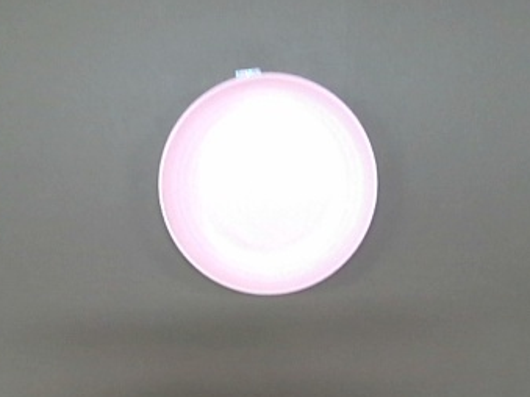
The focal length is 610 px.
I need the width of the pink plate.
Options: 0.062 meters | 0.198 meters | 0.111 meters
0.198 meters
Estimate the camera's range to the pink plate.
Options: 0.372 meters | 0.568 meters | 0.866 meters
0.568 meters
